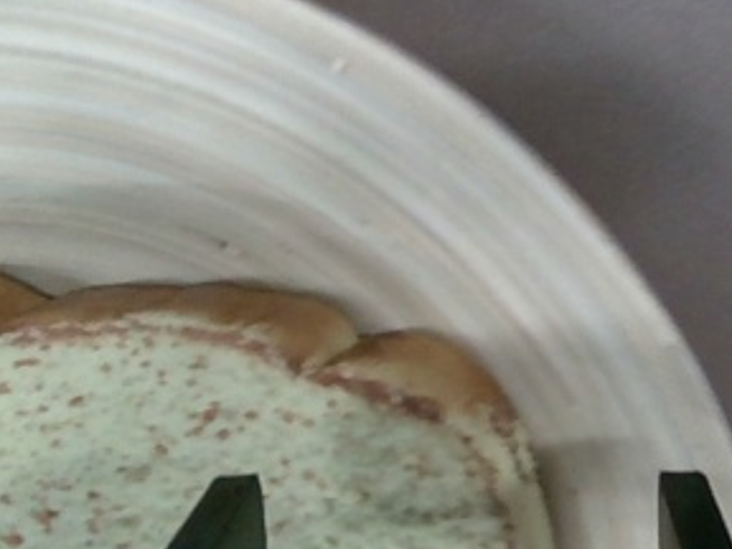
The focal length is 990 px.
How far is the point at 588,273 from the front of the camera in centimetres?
16.0

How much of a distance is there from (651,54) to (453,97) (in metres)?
0.05

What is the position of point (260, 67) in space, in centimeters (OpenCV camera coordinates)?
(-1.7, -3.4, 16.2)

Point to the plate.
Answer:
[90, 77]

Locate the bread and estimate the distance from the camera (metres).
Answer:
(90, 458), 0.198 metres

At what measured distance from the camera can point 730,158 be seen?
0.608ft

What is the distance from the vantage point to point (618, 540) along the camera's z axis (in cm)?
17.9

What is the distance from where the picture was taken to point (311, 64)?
0.521 ft

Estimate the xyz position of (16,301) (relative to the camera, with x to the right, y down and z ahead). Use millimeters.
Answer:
(-65, 4, 200)

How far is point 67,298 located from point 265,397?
0.05 meters

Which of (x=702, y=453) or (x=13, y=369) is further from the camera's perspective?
(x=13, y=369)

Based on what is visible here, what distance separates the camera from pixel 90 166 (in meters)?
0.18

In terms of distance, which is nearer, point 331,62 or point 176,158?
point 331,62

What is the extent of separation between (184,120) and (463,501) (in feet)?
0.27

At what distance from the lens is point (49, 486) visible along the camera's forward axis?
0.20 metres

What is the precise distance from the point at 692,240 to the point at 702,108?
1.06 inches

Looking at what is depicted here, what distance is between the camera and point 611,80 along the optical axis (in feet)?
0.61

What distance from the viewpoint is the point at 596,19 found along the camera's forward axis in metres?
0.18
